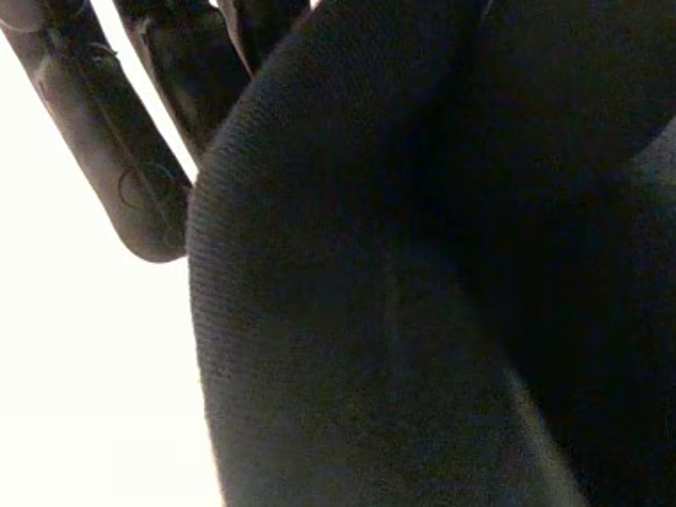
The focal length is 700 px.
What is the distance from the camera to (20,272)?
0.670 meters

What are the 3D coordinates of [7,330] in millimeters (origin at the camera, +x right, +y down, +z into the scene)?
(-314, 73, 665)

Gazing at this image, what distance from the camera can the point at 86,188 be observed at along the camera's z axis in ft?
2.277

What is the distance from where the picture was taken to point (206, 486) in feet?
2.405

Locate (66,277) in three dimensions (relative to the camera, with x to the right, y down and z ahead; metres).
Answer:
(-0.266, 0.023, 0.685)

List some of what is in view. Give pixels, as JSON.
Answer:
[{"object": "garment", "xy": [577, 350]}]

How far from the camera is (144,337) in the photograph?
711 millimetres

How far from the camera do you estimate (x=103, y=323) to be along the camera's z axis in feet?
2.286

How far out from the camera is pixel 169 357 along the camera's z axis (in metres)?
0.721

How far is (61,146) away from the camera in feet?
2.249

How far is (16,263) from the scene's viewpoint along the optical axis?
66.8 centimetres
